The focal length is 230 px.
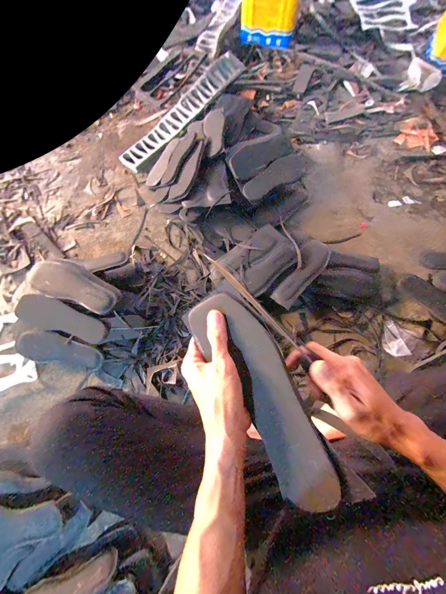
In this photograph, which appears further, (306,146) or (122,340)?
(306,146)

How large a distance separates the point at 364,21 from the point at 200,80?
848mm

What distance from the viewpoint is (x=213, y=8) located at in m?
1.115

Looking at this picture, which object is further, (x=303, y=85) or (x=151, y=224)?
(x=303, y=85)

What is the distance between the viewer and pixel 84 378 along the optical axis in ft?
2.043

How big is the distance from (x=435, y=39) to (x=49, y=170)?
5.681 ft

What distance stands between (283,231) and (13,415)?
93.6 centimetres

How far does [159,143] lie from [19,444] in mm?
1084

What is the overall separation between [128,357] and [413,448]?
616mm

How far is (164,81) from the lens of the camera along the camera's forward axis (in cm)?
98.4

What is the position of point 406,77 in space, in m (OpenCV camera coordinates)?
(0.742, -0.889, 0.915)

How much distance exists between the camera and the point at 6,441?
1.926 feet

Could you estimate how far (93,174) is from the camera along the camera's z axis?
2.856 feet

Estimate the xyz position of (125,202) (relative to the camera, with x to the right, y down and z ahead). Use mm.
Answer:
(-358, -347, 832)

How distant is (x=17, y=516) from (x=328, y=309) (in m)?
0.911

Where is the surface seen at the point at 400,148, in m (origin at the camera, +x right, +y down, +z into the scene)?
(0.696, -0.581, 0.882)

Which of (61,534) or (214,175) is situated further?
(214,175)

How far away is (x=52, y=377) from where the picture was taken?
2.077 ft

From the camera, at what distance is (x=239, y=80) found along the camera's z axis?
0.924m

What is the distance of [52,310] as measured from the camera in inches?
23.61

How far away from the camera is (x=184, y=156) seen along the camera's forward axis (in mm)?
816

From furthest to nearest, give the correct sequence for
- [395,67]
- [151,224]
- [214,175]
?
[395,67], [151,224], [214,175]

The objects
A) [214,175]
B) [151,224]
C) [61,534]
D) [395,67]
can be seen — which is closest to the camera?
[61,534]
